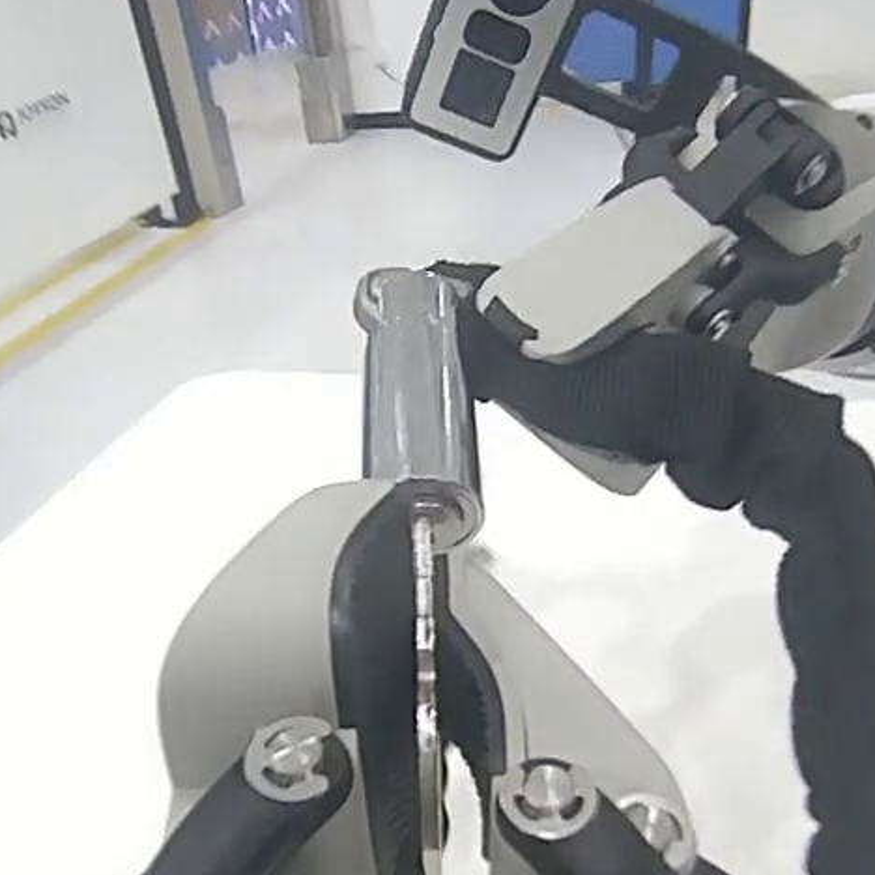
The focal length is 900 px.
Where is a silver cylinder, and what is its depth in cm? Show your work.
Location: (419, 410)
Edges: (363, 413), (471, 404)
Size in the image = sqrt((471 - 363)^2 + (413 - 404)^2) = 108 px
Actual size: about 1.7 cm
Distance = focal length * actual size / size in the image = 900 * 1.7 / 108 = 14.2 cm
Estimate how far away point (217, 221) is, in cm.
353.7
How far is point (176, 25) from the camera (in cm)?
320.2
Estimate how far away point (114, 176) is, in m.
3.236
